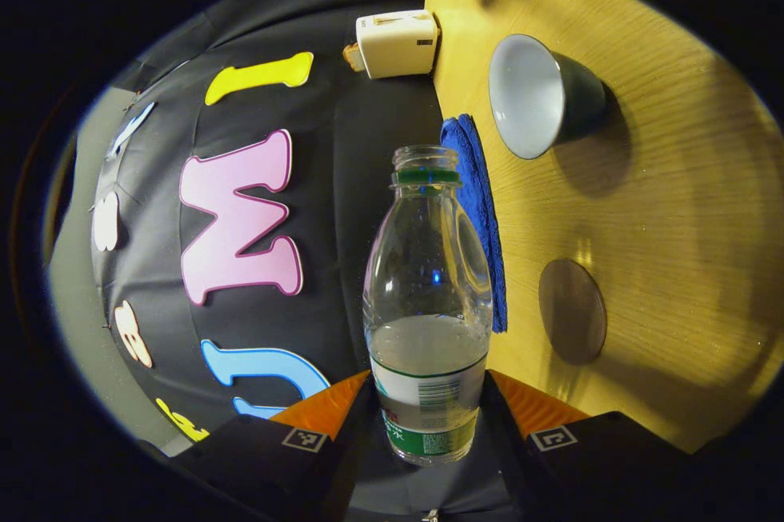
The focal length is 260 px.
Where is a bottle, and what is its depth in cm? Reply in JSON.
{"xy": [426, 306], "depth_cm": 9.6}
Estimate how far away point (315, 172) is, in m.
0.401
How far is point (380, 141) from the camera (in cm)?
42.5
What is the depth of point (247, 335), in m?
0.382
